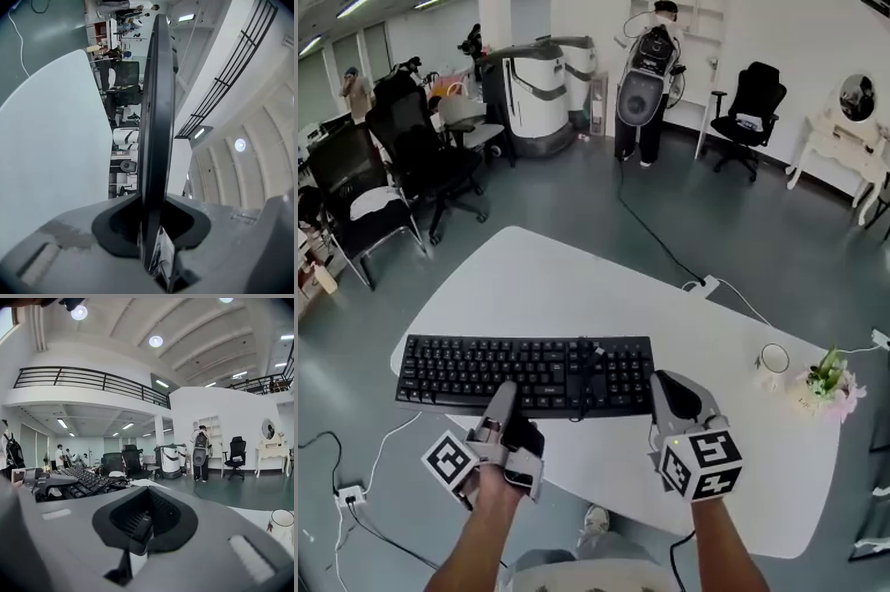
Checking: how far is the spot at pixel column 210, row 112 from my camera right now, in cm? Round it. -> About 267 centimeters.
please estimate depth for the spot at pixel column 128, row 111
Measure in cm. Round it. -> Estimated at 233 centimeters.
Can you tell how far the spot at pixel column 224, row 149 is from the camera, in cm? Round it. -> Depth: 414 centimeters.
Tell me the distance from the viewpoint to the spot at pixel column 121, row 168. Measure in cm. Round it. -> About 217 centimeters from the camera.
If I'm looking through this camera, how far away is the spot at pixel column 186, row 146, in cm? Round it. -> Approximately 390 centimeters.
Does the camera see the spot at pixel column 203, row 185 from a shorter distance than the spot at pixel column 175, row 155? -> no
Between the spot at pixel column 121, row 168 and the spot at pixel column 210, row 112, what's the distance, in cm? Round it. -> Somewhere around 353 centimeters.
